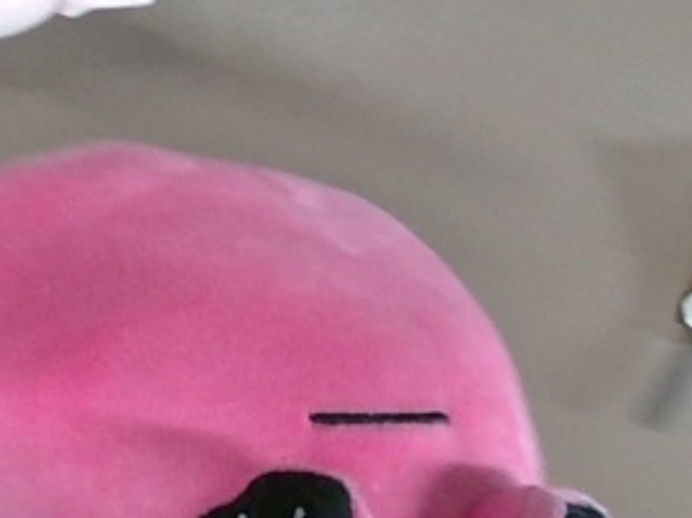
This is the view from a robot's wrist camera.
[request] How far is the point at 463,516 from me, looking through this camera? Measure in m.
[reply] 0.201 meters
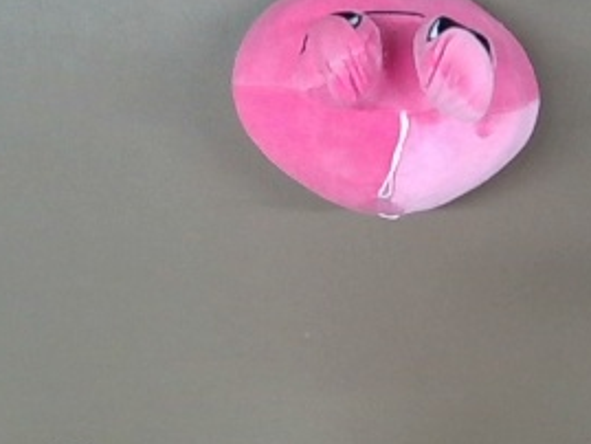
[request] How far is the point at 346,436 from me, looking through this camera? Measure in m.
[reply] 0.663 meters
